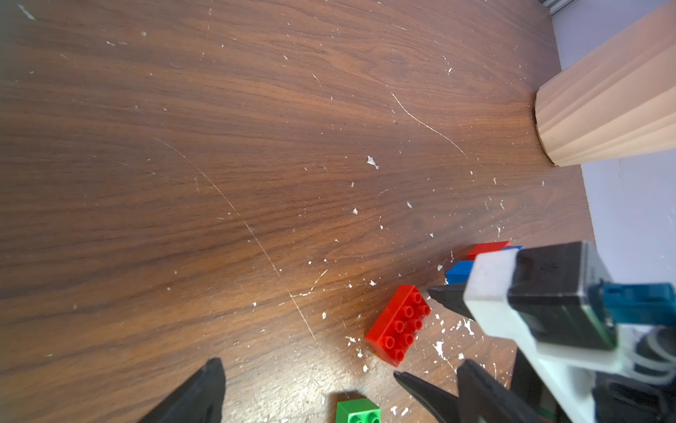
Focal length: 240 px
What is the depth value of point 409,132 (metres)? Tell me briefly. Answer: Depth: 0.275 m.
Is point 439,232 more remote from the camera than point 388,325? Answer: Yes.
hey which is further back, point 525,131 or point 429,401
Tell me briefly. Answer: That's point 525,131.
